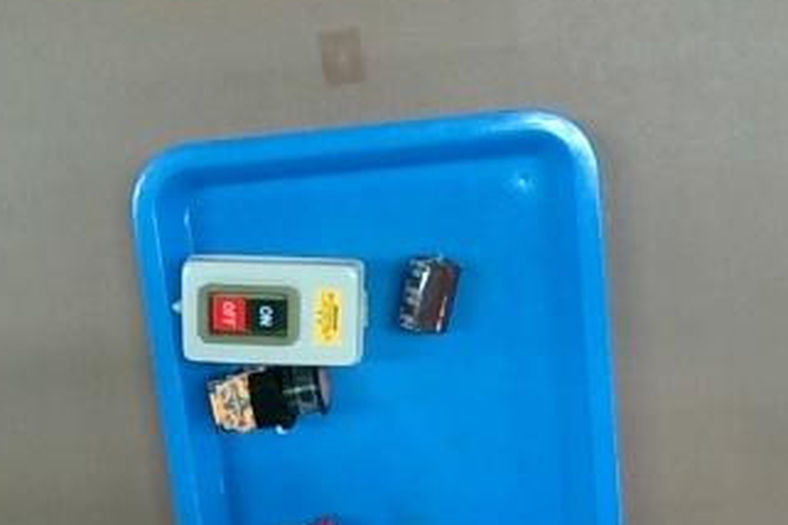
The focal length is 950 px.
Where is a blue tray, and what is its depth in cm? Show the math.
Position in the image: (462, 455)
Opposite edges: (162, 424), (609, 379)
Span in the image = sqrt((609 - 162)^2 + (424 - 379)^2) = 449 px
Physical span ≈ 26.1 cm
Distance from the camera = focal length * physical span / span in the image = 950 * 26.1 / 449 = 55.2 cm
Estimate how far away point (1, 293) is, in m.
0.572
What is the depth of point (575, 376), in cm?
56.6
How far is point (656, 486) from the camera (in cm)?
59.4
